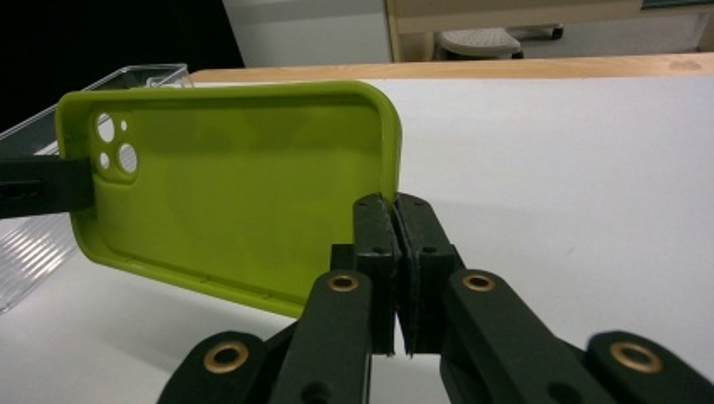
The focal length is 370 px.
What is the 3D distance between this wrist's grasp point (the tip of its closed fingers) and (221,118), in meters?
0.070

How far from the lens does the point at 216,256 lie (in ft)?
0.502

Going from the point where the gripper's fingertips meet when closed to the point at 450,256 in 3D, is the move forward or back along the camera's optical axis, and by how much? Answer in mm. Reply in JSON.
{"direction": "back", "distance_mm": 38}

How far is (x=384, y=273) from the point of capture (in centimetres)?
7.4

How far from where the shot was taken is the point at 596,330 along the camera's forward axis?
0.569 ft

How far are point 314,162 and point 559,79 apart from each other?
0.335m

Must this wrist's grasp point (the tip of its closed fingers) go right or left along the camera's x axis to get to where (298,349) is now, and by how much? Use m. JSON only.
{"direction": "left", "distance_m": 0.017}

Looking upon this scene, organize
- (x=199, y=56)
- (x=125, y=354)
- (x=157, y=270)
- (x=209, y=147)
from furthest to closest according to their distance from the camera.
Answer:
(x=199, y=56) > (x=125, y=354) > (x=157, y=270) > (x=209, y=147)

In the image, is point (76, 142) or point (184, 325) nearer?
point (76, 142)

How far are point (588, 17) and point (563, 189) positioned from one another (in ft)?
4.192

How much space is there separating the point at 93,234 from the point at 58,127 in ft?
0.166

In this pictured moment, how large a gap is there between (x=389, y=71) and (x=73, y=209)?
40.6cm

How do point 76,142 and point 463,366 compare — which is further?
point 76,142

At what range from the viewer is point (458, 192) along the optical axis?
0.864 feet

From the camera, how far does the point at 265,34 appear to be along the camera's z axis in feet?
5.324

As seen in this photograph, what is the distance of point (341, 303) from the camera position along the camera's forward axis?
0.207 feet

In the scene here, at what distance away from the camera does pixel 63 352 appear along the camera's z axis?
0.224m

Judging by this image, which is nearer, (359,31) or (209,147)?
(209,147)

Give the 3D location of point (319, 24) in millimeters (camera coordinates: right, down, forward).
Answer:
(-153, -731, 1502)

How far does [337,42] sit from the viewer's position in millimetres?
1523

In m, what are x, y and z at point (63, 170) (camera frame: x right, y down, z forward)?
(-0.127, -0.013, 0.157)

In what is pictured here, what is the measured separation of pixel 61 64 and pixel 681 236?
1.514m

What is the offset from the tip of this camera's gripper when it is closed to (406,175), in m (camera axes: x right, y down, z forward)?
(0.031, -0.027, 0.178)

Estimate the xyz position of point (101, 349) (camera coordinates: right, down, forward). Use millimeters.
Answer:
(-154, 90, 220)

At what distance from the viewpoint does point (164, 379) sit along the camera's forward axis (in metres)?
0.197

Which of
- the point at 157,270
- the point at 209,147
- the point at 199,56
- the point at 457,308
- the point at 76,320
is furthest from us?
the point at 199,56

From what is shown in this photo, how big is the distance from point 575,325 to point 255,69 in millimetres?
564
